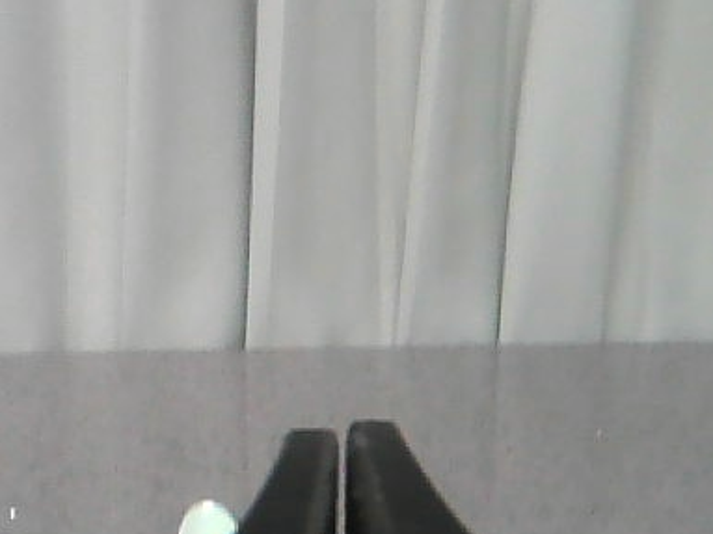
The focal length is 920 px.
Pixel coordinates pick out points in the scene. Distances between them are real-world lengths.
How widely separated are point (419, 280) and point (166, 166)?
0.241 m

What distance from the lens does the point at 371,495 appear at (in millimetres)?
97

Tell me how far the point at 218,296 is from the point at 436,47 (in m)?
0.281

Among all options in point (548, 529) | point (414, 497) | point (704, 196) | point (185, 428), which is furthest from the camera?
point (704, 196)

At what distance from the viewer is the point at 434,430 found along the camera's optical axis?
25.34 inches

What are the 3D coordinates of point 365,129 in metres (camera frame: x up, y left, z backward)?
(0.120, -0.008, -0.801)

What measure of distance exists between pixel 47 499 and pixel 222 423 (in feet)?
0.473

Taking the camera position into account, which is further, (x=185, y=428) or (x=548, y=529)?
(x=185, y=428)

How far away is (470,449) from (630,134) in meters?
0.366

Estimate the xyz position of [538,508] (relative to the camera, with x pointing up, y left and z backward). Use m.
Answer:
(-0.140, -0.105, -0.540)

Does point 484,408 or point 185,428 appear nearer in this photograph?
point 185,428

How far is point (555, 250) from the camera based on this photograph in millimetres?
830

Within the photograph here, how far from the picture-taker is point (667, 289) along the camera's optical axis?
87.7 centimetres

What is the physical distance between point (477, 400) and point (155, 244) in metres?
0.297

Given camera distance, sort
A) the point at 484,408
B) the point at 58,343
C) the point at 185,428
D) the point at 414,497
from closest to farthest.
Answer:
the point at 414,497
the point at 185,428
the point at 484,408
the point at 58,343

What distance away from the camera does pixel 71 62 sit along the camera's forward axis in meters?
0.749

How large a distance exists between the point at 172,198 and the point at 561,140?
338 mm

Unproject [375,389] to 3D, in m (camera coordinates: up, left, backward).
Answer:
(-0.096, -0.014, -0.719)

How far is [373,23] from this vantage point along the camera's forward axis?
0.784 m

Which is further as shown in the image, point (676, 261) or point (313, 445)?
point (676, 261)

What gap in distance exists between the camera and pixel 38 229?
2.524ft

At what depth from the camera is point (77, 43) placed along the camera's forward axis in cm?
74.5

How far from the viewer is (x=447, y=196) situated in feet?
2.644
